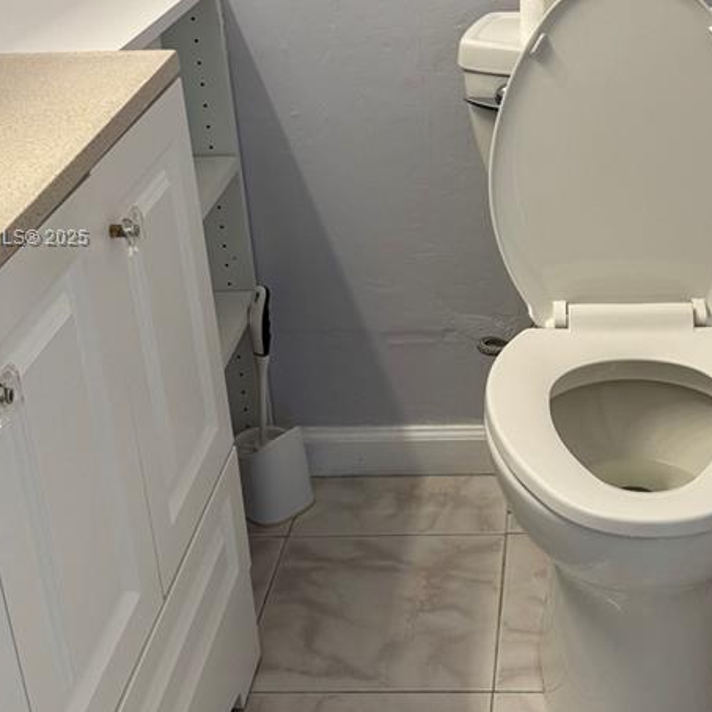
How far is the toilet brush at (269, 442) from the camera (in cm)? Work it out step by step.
Edges: (256, 289), (284, 524)
Physical span across the line of sight ≈ 37.3 cm
Span in pixels = √((284 − 256)² + (524 − 289)²) = 237 px
Focal length ≈ 1310 px
Depth = focal length × physical span ÷ span in pixels = 1310 × 37.3 ÷ 237 = 206.2 cm
